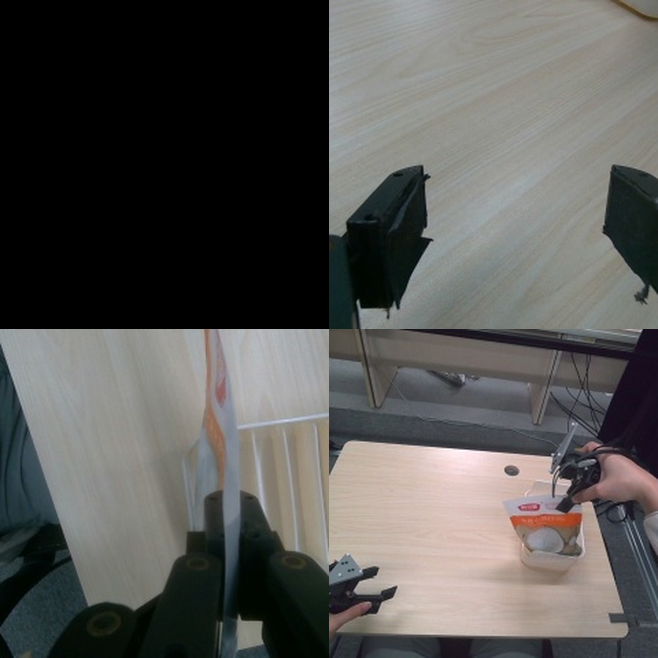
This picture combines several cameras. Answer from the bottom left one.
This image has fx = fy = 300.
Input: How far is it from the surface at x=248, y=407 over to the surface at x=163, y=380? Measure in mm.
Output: 93
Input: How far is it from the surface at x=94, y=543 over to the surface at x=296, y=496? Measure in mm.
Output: 228
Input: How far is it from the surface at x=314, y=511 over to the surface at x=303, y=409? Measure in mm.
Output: 108
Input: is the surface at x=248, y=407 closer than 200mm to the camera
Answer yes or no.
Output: No.
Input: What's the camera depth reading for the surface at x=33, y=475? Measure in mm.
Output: 406
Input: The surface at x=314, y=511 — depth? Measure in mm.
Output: 285
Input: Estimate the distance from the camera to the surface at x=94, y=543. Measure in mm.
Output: 346
